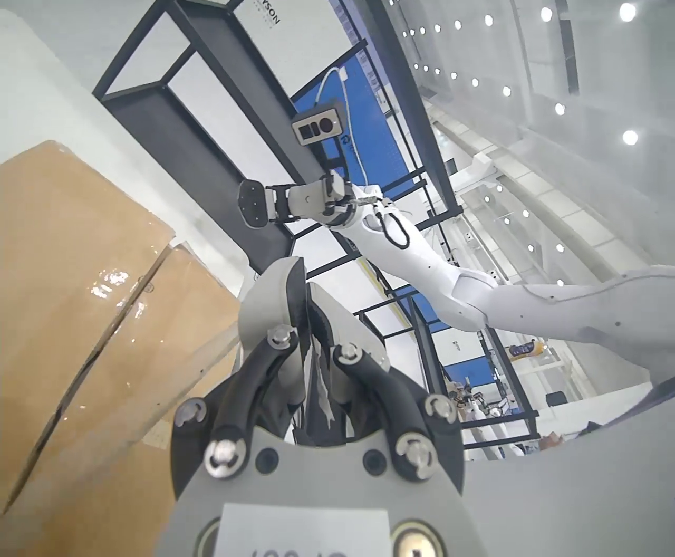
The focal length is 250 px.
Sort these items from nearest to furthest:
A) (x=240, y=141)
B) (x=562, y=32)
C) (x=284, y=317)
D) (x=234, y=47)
(x=284, y=317), (x=234, y=47), (x=240, y=141), (x=562, y=32)

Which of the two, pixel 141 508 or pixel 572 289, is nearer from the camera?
pixel 141 508

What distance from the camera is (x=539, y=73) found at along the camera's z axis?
3.309 m

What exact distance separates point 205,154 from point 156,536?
1.051 m

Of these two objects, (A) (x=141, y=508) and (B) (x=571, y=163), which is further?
(B) (x=571, y=163)

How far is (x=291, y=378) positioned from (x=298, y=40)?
283.7 centimetres

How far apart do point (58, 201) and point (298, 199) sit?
0.231 m

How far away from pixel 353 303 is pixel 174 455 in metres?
2.650

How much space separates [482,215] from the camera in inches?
203.20

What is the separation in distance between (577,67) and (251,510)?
5094 mm

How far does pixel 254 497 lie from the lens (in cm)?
4.9

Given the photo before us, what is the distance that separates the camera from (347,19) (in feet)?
6.337

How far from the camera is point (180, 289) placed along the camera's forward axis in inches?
9.21

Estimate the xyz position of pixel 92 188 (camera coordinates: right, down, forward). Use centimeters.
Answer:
(-18.9, -7.7, 19.6)

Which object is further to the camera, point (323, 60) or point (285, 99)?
point (323, 60)

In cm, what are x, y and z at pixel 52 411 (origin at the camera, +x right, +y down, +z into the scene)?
(-15.2, 7.2, 12.9)

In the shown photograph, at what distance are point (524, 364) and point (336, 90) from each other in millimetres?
6069

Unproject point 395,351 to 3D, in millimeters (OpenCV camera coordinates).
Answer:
(919, 853, 3160)

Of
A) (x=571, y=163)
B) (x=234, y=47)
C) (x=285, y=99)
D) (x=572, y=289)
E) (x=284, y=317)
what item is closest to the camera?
(x=284, y=317)

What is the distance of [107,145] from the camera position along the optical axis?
0.395 metres

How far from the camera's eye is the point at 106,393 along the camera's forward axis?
0.517 feet

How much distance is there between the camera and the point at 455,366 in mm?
4776

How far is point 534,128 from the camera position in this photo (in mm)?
3963
